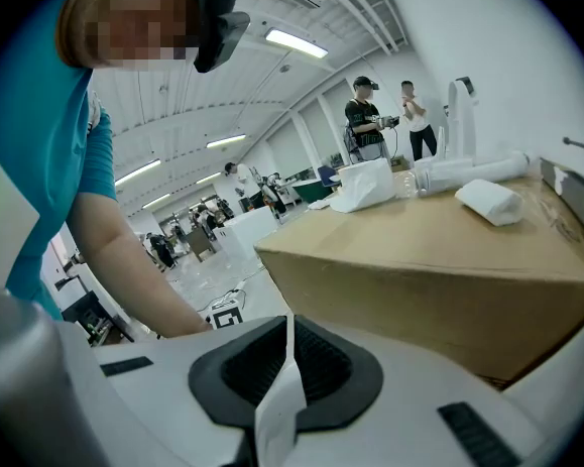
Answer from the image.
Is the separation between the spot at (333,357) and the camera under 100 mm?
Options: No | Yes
Yes
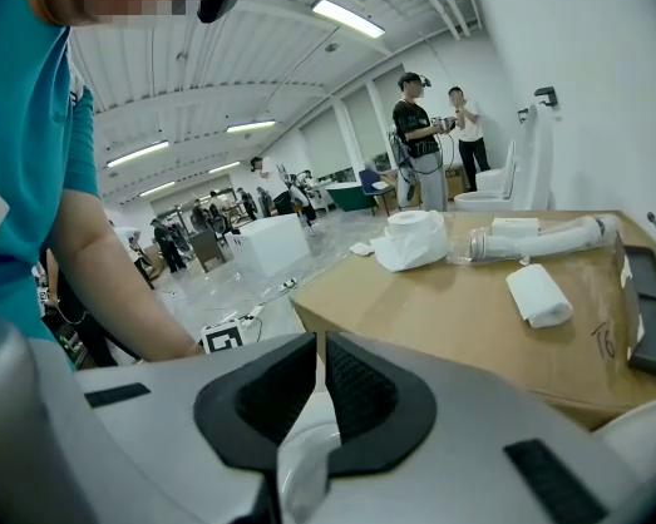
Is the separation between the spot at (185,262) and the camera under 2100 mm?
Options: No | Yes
No
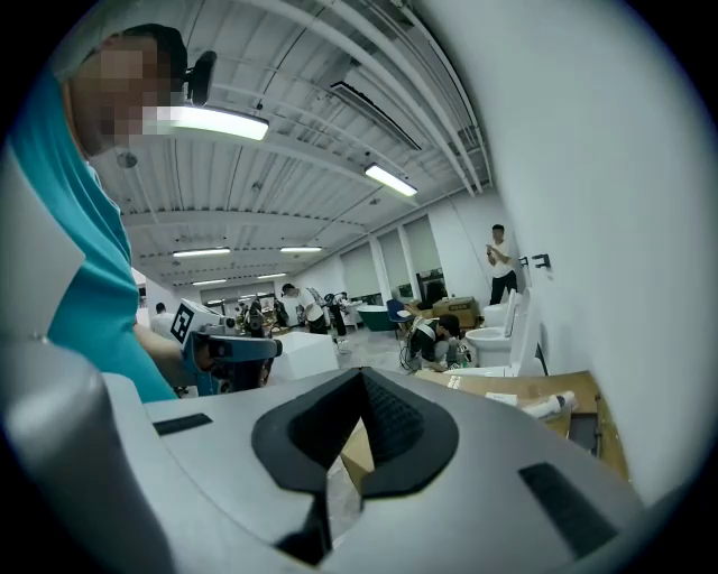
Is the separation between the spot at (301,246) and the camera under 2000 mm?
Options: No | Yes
No
